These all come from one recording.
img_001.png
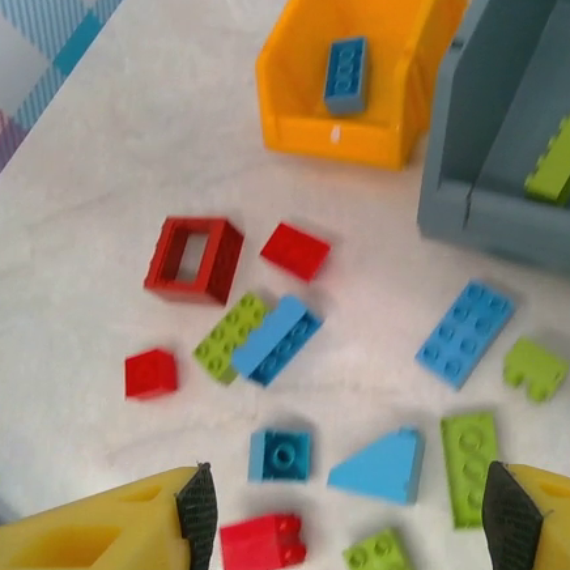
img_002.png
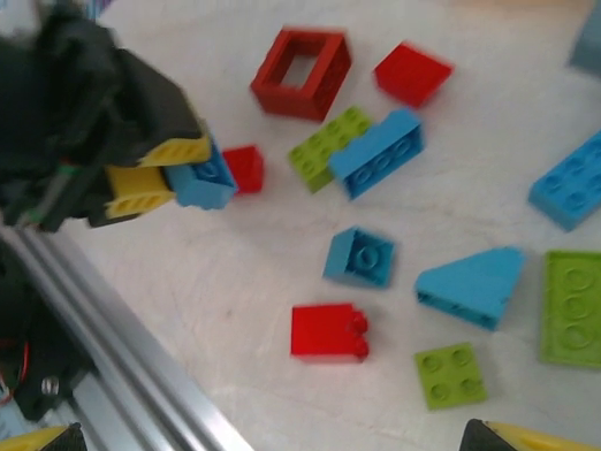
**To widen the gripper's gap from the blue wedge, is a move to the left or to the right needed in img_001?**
Left

